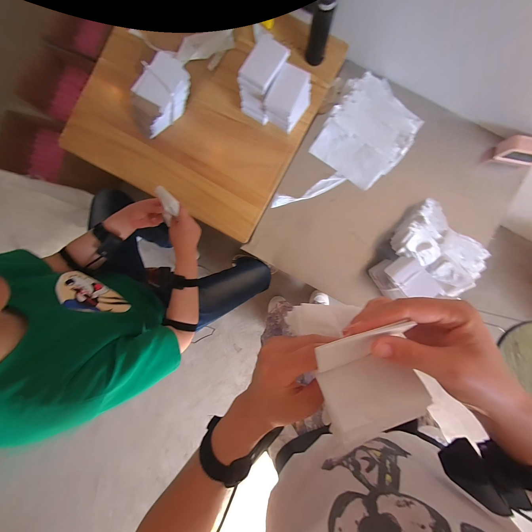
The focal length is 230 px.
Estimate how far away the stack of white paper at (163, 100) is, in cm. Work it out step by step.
Endpoints: (159, 51), (159, 134)
Real span ≈ 27.3 cm
Apparent span = 134 - 51 = 83 px
Distance from the camera = focal length · real span / apparent span = 230 · 27.3 / 83 = 75.7 cm
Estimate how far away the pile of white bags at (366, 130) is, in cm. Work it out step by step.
Endpoints: (391, 89), (338, 174)
Real span ≈ 35.8 cm
Apparent span = √((391 - 338)² + (174 - 89)²) = 100 px
Distance from the camera = focal length · real span / apparent span = 230 · 35.8 / 100 = 82.3 cm
